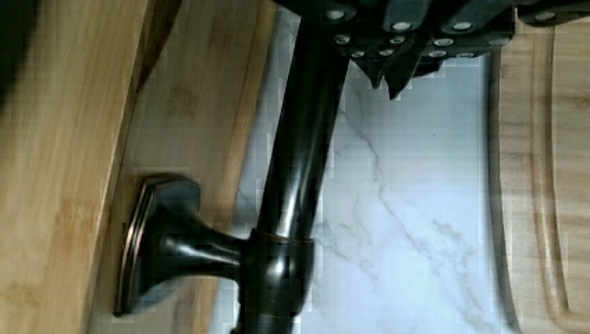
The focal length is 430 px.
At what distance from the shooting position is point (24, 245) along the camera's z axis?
4.59 inches

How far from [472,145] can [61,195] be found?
19.0 cm

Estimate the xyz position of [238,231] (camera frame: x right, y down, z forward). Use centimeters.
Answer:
(-3.6, 4.0, 24.6)

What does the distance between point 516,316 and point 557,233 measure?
0.146ft

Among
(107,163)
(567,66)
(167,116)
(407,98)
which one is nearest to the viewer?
(107,163)

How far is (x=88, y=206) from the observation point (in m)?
0.12

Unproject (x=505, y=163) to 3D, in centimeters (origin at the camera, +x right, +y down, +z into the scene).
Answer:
(9.9, 0.1, 20.9)

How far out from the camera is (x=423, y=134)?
231 millimetres

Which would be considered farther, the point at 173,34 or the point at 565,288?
the point at 565,288

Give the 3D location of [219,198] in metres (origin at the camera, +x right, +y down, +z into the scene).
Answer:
(-0.040, 0.018, 0.210)

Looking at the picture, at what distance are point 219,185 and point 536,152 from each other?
153mm

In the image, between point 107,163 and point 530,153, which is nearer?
point 107,163

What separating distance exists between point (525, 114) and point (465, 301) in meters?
0.10

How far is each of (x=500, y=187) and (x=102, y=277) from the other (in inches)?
6.99

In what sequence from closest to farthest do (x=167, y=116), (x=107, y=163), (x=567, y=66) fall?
(x=107, y=163) → (x=167, y=116) → (x=567, y=66)

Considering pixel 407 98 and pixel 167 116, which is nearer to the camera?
pixel 167 116

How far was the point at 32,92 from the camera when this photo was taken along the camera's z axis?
11.8cm

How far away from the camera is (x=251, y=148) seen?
24.7 cm

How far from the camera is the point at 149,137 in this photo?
0.432 ft

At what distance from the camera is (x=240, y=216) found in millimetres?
246

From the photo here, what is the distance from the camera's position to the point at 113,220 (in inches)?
4.76

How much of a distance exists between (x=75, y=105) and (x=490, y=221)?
198mm

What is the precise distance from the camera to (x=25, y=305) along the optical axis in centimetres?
11.6
